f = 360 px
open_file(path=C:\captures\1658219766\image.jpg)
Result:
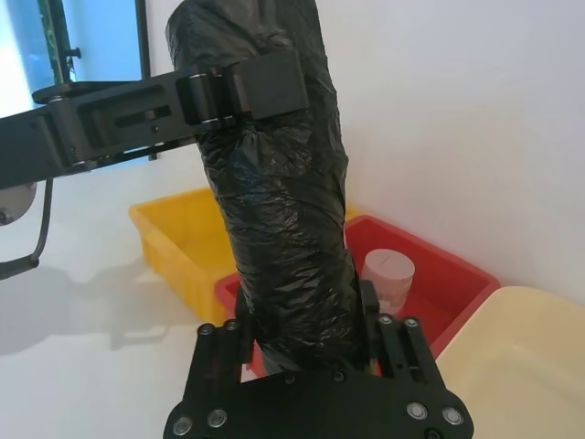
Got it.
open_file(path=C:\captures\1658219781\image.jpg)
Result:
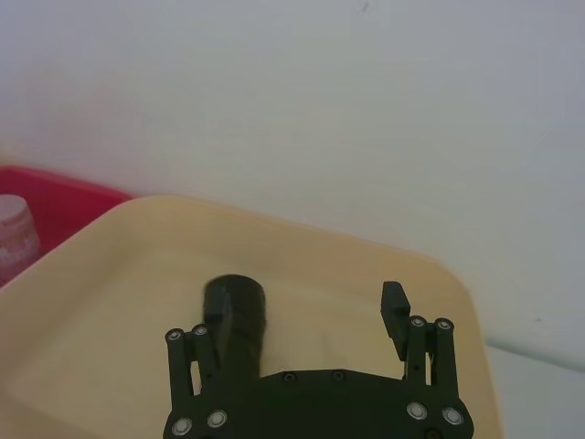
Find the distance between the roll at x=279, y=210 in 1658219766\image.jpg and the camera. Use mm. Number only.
140
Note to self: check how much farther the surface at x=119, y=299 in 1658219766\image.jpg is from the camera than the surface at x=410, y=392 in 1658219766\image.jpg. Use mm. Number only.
279
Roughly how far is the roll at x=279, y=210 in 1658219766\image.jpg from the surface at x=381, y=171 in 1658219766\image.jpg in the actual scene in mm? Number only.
350
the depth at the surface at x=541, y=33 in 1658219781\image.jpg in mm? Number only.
235
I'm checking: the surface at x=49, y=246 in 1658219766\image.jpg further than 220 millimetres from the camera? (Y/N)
Y
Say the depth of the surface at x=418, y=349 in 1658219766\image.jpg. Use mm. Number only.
137
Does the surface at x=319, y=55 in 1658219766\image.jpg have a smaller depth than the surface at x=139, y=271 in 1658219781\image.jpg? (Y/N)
Y
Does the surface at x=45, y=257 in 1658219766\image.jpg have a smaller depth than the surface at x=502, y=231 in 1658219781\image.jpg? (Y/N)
N
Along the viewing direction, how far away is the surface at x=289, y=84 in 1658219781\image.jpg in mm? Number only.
311
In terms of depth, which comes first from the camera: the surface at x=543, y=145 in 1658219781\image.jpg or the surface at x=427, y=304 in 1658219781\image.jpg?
surface at x=543, y=145 in 1658219781\image.jpg
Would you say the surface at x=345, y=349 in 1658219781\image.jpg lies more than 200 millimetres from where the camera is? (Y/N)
Y
